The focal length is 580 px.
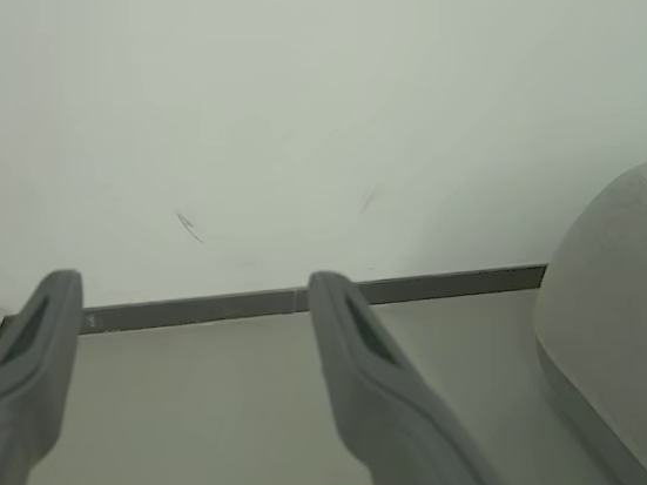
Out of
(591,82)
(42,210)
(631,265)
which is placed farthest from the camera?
(591,82)

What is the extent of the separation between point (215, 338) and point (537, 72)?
592 mm

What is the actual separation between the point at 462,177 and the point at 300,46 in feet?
1.075

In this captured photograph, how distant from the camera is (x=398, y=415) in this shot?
0.077 meters

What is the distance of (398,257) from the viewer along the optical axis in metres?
0.967

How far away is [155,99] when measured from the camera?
71.9cm

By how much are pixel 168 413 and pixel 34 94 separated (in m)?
0.452

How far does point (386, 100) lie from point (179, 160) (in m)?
0.294

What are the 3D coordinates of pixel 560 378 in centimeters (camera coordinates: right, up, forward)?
(27.5, -16.0, 76.0)

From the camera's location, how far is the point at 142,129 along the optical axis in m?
0.737

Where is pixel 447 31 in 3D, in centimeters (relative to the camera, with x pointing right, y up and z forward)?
(15.9, 27.4, 78.0)

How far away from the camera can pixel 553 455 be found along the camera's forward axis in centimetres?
76.4

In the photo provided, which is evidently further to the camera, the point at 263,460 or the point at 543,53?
the point at 543,53

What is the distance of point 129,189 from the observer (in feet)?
2.550

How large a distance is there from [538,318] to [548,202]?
0.265 m

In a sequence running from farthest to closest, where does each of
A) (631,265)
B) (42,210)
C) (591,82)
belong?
(591,82) → (42,210) → (631,265)

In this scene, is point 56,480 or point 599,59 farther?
point 599,59

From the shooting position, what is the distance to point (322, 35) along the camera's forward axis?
0.738 metres

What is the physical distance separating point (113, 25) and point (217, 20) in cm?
12.8

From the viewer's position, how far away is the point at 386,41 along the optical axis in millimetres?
766

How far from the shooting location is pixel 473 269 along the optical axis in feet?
3.344

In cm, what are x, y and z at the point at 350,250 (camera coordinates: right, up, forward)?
(4.0, -1.3, 93.4)

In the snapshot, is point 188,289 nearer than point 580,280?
No
